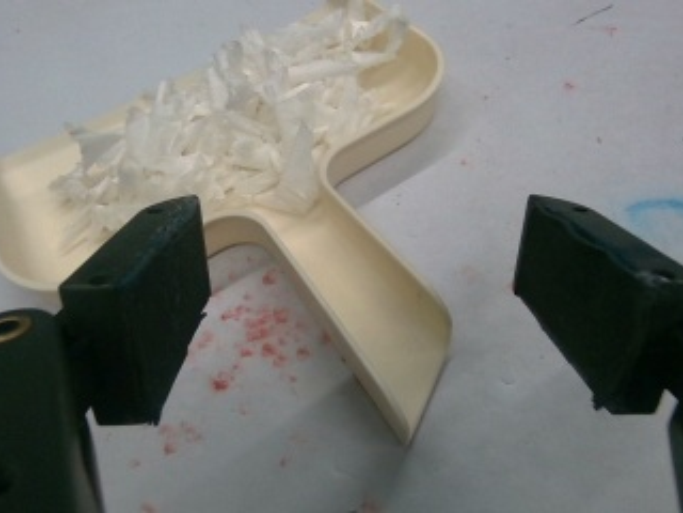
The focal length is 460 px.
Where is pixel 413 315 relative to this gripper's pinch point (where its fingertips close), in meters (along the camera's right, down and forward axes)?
(0.017, 0.022, 0.033)

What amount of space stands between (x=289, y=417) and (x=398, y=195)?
8.4 cm

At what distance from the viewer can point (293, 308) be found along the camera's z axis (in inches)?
5.78

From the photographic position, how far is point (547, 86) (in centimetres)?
19.0

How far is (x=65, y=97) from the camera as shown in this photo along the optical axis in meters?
0.22

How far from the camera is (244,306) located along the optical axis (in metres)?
0.15

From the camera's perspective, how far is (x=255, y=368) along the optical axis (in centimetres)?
13.7

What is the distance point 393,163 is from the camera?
0.576ft

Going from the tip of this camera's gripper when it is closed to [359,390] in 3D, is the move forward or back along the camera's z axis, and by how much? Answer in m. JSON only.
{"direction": "forward", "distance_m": 0.024}

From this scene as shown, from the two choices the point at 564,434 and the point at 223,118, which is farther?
the point at 223,118

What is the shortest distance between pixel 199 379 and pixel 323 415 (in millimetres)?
39

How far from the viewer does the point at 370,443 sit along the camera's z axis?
123 millimetres

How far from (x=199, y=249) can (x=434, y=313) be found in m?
0.07

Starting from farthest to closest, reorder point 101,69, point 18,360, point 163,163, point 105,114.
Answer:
point 101,69, point 105,114, point 163,163, point 18,360

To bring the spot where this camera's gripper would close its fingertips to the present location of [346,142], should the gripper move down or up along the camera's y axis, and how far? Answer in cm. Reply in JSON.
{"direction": "up", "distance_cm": 3.5}

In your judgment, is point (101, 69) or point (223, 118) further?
point (101, 69)

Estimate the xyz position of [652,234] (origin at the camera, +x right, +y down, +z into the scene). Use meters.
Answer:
(0.100, -0.007, 0.149)

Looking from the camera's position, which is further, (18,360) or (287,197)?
(287,197)

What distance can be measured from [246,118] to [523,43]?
13.0 cm

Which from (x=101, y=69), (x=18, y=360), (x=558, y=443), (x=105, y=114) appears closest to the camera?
(x=18, y=360)

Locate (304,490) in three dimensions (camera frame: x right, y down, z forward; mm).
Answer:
(-10, 60, 118)

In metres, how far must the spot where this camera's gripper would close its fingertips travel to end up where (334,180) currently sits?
0.07

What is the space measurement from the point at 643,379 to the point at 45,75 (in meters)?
0.28

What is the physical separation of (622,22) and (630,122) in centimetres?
6.6

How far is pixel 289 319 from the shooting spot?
0.14 metres

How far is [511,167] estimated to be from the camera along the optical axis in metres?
0.17

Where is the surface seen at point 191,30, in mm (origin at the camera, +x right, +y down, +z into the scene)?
(-78, -117, 240)
